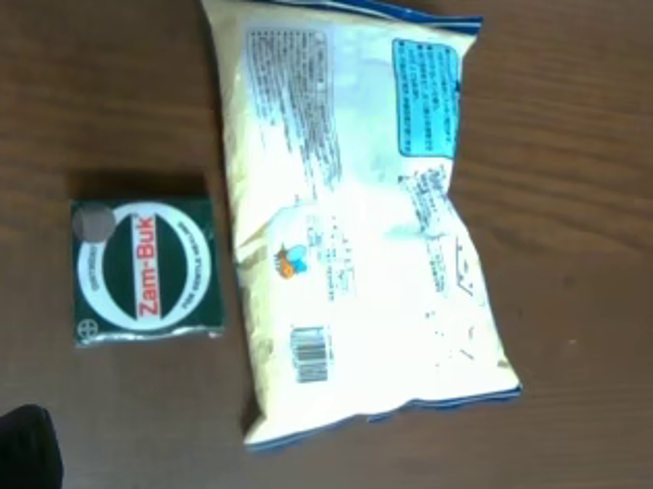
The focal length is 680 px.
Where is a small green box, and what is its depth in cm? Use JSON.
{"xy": [146, 239], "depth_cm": 29.5}
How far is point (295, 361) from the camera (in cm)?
30.0
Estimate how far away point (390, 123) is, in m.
0.294
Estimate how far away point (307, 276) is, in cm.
30.9
